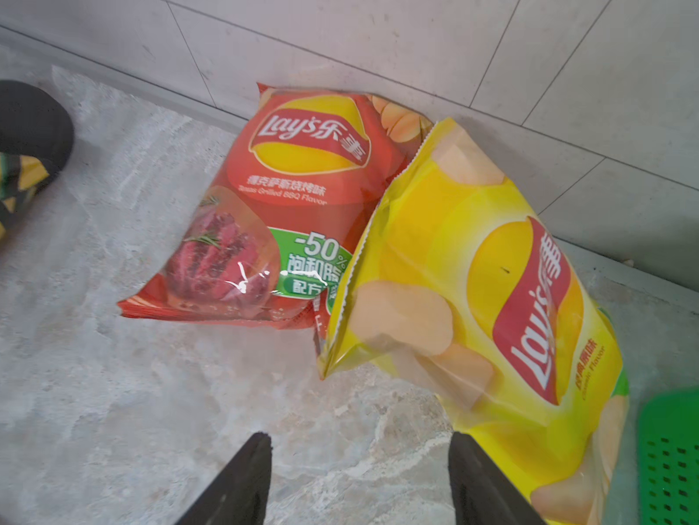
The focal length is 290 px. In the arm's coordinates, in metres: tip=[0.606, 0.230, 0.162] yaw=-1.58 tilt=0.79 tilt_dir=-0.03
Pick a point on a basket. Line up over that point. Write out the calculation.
Basket: pixel (691, 480)
Going straight down, the gripper lands at: (357, 408)
Error right in the image ~ 0.194 m
Error up in the image ~ -0.030 m
Image right, in the arm's axes = (cos(yaw), sin(yaw)) = (cos(-1.58), sin(-1.58)) = (-0.009, -1.000)
Image up, in the arm's axes = (-sin(yaw), cos(yaw)) = (1.000, -0.009)
Move = error right * image right + error up * image up = 0.194 * (-0.009, -1.000) + (-0.030) * (1.000, -0.009) = (-0.032, -0.194) m
Target = tip + move = (0.606, 0.230) + (-0.032, -0.194) = (0.574, 0.036) m
Length of the move = sqrt((-0.032)**2 + (-0.194)**2) = 0.197 m
Lined up already (within 0.02 m)? 0.197 >= 0.02, so no
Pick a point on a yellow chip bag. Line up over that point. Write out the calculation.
Yellow chip bag: pixel (466, 307)
Going straight down, the gripper lands at: (357, 408)
Error right in the image ~ 0.047 m
Error up in the image ~ 0.047 m
Image right, in the arm's axes = (cos(yaw), sin(yaw)) = (cos(-1.58), sin(-1.58)) = (-0.009, -1.000)
Image up, in the arm's axes = (-sin(yaw), cos(yaw)) = (1.000, -0.009)
Move = error right * image right + error up * image up = 0.047 * (-0.009, -1.000) + 0.047 * (1.000, -0.009) = (0.047, -0.047) m
Target = tip + move = (0.606, 0.230) + (0.047, -0.047) = (0.653, 0.183) m
Length of the move = sqrt(0.047**2 + (-0.047)**2) = 0.066 m
Lined up already (within 0.02 m)? 0.066 >= 0.02, so no
